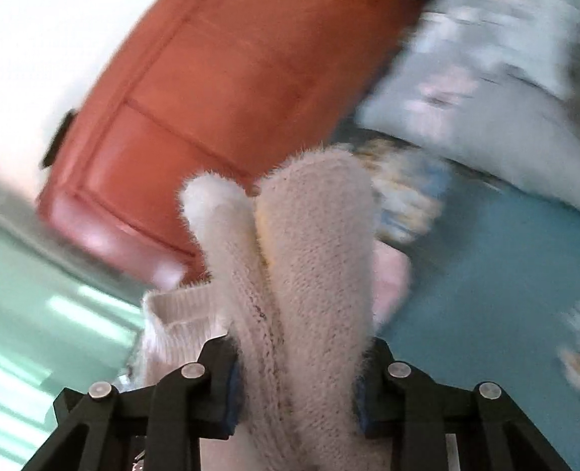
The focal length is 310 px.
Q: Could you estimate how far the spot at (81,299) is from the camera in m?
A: 0.916 m from the camera.
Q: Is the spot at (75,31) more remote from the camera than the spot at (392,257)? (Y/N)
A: Y
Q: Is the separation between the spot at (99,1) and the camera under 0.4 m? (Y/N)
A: N
